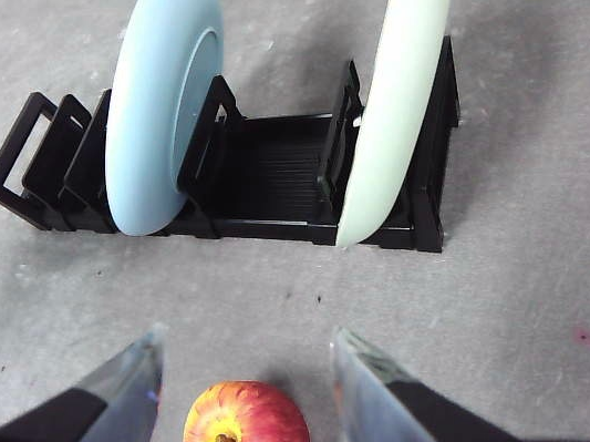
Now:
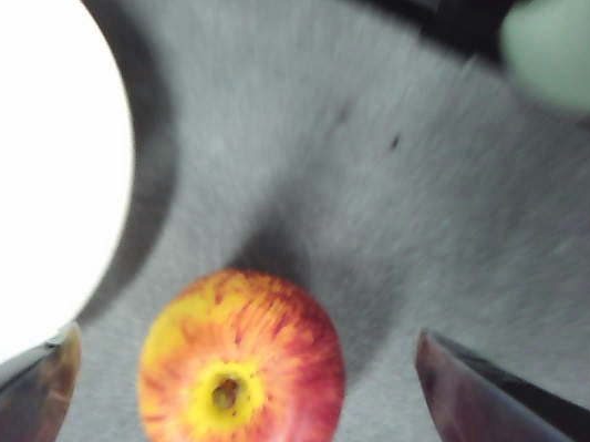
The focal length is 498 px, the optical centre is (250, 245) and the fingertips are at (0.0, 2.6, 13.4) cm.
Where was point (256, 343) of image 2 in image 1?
[229, 403]
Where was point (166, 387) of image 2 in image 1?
out of view
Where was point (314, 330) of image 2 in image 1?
[259, 390]
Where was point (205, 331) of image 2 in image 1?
[205, 405]
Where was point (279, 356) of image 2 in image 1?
[241, 406]
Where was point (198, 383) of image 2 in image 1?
[209, 438]
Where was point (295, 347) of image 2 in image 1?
[248, 399]
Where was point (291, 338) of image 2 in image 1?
[246, 395]
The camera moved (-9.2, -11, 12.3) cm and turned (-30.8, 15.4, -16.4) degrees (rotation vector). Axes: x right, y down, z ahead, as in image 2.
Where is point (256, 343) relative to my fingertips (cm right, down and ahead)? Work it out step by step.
In image 1: (229, 403)
Lens distortion: small
Corrected for the turn = (229, 403) rotated by (30.8, -15.4, 16.4) degrees = (83, 98)
Disparity in y = 98 - 343 = -245 px
Pixels from centre = 98 - 245 = -147 px
Depth = (focal length * move down - pixels from centre * move ahead) / disparity = (498 * (-11) - (-147) * 12.3) / (-245) = (-5478 - (-1808.1)) / (-245) = -3669.9 / (-245) = 15.0 cm
Right of the camera = (x - centre x) * depth / focal length = (256 - 250) * 15.0 / 498 = 0.2 cm
Down from the camera = (y - centre y) * depth / focal length = (343 - 245) * 15.0 / 498 = 3.0 cm
From the fingertips = (right, down, depth) - fingertips = (0.2, 3.0, 15.0) - (0.0, 2.6, 13.4) = (0.2, 0.4, 1.6) cm
Between the fingers? maybe
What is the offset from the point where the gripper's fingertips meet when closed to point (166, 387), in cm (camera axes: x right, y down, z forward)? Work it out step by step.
In image 1: out of view, so can't triangulate
Depth by eye ~ 15.3 cm
Right of the camera = (x - centre x) * depth / focal length = (166 - 250) * 15.3 / 498 = -2.6 cm
Down from the camera = (y - centre y) * depth / focal length = (387 - 245) * 15.3 / 498 = 4.4 cm
From the fingertips = (right, down, depth) - fingertips = (-2.6, 4.4, 15.3) - (0.0, 2.6, 13.4) = (-2.6, 1.8, 1.9) cm
Between the fingers? no
